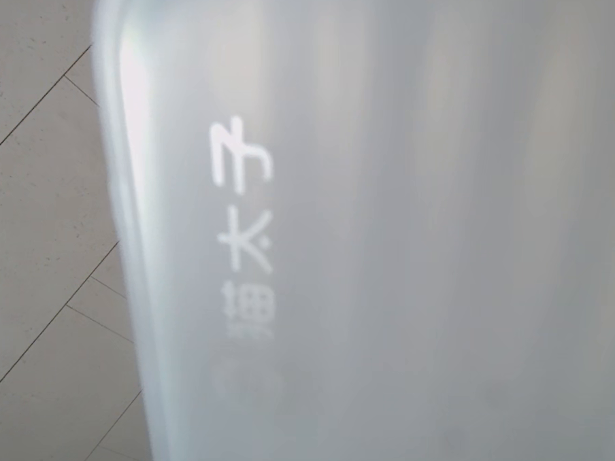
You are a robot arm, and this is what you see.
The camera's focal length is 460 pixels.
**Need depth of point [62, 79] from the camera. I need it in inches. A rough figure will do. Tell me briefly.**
Measured from the camera, point [62, 79] is 19in away.

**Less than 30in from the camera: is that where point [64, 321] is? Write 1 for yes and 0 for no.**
1

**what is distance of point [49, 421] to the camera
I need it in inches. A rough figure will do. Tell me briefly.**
The camera is separated from point [49, 421] by 22in.

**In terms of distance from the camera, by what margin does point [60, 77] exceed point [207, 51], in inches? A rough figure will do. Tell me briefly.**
Point [60, 77] is farther from the camera than point [207, 51] by 17in.

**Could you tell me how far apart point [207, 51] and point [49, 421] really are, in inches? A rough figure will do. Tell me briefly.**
From point [207, 51] to point [49, 421] it is 25in.

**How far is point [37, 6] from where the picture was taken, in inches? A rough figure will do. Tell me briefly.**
The photo places point [37, 6] at a depth of 18in.

